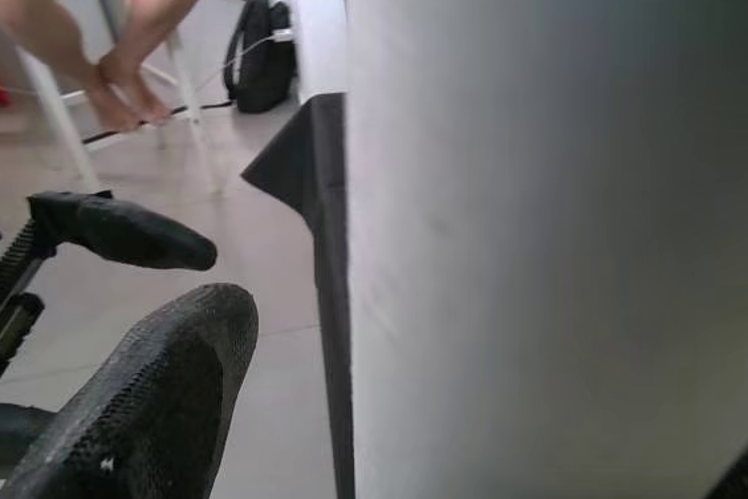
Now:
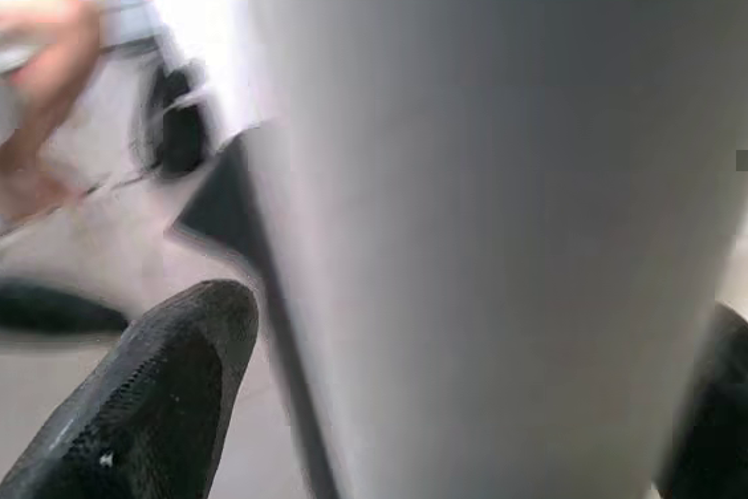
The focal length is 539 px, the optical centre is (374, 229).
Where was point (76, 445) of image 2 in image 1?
on the gripper
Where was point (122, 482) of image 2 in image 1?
on the gripper
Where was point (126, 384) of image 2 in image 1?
on the gripper
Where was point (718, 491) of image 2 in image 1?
on the gripper
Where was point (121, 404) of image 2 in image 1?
on the gripper
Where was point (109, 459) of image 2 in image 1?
on the gripper
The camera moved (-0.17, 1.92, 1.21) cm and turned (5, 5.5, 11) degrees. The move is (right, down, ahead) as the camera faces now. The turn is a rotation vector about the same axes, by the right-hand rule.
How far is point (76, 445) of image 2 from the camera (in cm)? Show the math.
Match in image 1: it moves with the camera, so can't triangulate
Depth by eye ~ 5.9 cm
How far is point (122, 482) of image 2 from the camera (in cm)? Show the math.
Match in image 1: it moves with the camera, so can't triangulate
Depth by eye ~ 5.8 cm
